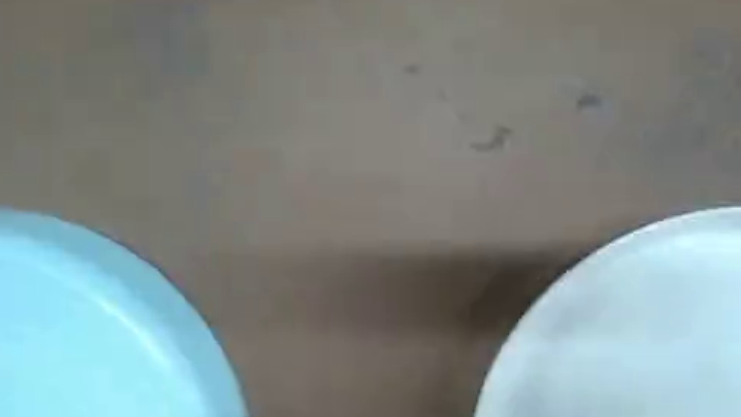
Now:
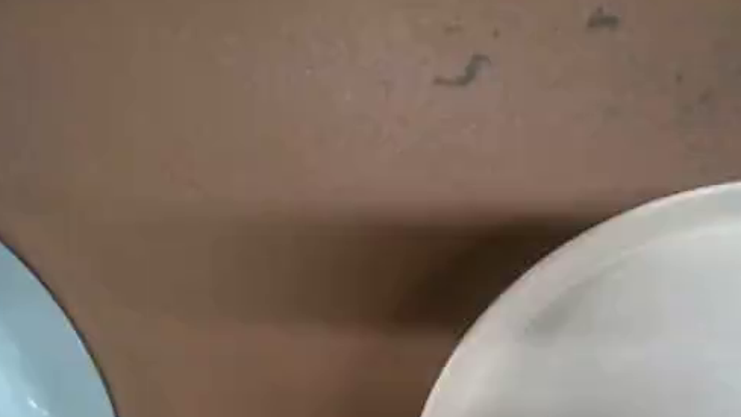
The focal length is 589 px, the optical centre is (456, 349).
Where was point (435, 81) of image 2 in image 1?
[472, 148]
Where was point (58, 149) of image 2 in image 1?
[205, 213]
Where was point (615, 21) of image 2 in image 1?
[596, 99]
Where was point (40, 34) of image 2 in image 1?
[195, 135]
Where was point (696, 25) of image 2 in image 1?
[654, 98]
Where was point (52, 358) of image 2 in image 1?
[206, 363]
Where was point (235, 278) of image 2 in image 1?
[333, 297]
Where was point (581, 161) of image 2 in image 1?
[580, 198]
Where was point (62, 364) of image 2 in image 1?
[212, 367]
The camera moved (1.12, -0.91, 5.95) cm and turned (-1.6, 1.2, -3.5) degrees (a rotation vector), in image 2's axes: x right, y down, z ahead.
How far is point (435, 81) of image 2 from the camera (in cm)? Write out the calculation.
In image 1: (472, 148)
Lens distortion: small
With the camera's turn undone = (472, 148) rotated by (1.6, -1.2, 3.5) degrees = (473, 131)
Disparity in y = 131 - 81 = 50 px
Pixels from centre = 131 - 349 = -218 px
Depth = (focal length × move down - pixels from centre × move ahead) / disparity = (589 × (-0.91) - (-218) × 5.95) / 50 = (-535.99 - (-1297.1)) / 50 = 761.11 / 50 = 15.2 cm
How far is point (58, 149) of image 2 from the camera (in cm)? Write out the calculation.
In image 1: (205, 213)
Lens distortion: small
With the camera's turn undone = (205, 213) rotated by (1.6, -1.2, 3.5) degrees = (198, 178)
Disparity in x = 198 - 58 = 140 px
Pixels from centre = 198 - 456 = -258 px
Depth = (focal length × move right - pixels from centre × move ahead) / disparity = (589 × 1.12 - (-258) × 5.95) / 140 = (659.68 - (-1535.1)) / 140 = 2194.78 / 140 = 15.7 cm
